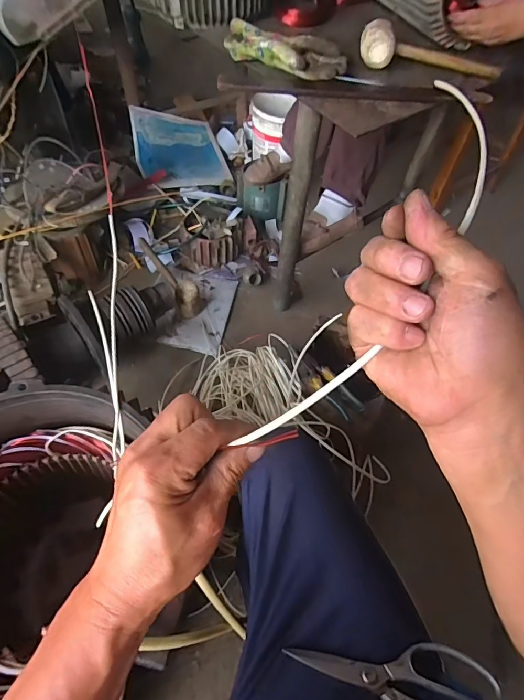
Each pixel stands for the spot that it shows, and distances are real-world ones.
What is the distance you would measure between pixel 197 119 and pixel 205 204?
0.541m

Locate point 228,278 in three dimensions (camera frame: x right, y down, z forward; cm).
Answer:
(-10.6, -22.5, 131.3)

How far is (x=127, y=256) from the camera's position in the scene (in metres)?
1.334

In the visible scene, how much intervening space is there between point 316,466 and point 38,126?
3.904 ft

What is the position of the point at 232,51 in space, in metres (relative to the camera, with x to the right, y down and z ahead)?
(-0.053, -0.531, 0.743)

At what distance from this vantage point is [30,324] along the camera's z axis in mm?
1069

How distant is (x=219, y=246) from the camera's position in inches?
51.26

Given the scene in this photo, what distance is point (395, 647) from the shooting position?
0.417m

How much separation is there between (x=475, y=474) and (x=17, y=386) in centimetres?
54.7

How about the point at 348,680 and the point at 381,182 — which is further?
the point at 381,182

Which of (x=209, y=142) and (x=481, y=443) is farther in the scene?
(x=209, y=142)

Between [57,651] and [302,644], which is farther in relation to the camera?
[302,644]

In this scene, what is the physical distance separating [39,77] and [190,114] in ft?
2.302

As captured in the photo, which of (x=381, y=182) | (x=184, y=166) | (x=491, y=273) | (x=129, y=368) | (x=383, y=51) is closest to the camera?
(x=491, y=273)

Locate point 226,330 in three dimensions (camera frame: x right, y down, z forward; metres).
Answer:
(-0.104, -0.055, 1.206)

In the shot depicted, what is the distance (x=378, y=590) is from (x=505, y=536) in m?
0.255

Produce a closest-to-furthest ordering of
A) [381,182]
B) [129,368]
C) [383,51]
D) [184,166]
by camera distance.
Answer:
[383,51]
[129,368]
[381,182]
[184,166]

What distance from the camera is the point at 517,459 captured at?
0.221 meters

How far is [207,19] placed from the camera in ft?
2.694

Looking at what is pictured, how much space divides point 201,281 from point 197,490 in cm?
111.0

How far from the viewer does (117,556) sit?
23.5cm

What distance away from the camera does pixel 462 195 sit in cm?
174.7

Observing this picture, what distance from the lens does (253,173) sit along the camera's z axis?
1.348m
